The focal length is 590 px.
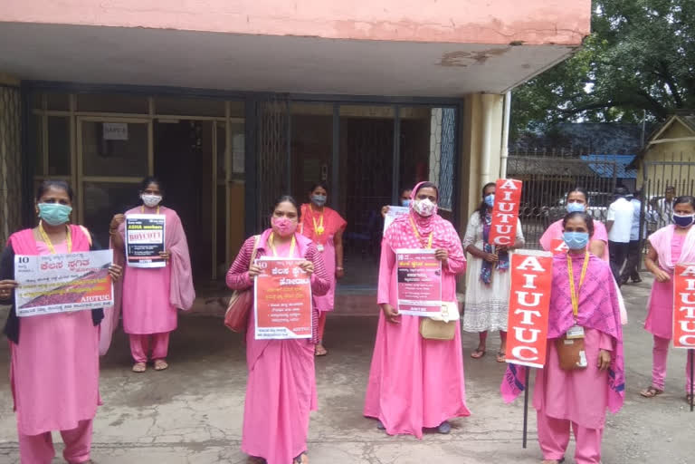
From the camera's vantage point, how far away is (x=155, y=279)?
5.45m

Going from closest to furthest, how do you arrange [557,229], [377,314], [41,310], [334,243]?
[41,310] → [557,229] → [334,243] → [377,314]

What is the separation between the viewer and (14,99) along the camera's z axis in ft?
22.4

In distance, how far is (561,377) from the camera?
355cm

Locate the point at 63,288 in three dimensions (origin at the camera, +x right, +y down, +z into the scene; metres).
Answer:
(-1.56, 0.31, 3.28)

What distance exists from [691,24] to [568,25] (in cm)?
1603

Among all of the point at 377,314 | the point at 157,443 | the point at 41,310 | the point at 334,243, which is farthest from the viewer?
the point at 377,314

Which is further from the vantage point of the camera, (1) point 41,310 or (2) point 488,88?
(2) point 488,88

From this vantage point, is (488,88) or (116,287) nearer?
(116,287)

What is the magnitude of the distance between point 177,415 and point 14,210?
3877 mm

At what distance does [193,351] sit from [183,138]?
176 inches

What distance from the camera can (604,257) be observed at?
4.88 meters

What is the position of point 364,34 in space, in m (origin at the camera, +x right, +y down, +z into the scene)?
(0.13, -1.58, 4.77)

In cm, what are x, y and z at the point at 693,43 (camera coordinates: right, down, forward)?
(1054, -572, 1811)

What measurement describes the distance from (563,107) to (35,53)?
21.9 m

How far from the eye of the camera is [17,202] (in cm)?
698

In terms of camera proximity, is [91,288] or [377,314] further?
[377,314]

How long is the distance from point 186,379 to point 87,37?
3.02 meters

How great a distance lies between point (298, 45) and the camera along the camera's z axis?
5.06 meters

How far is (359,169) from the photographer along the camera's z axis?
12164mm

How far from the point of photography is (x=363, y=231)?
12.0 metres

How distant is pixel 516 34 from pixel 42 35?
3.86 m

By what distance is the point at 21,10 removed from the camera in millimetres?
4402
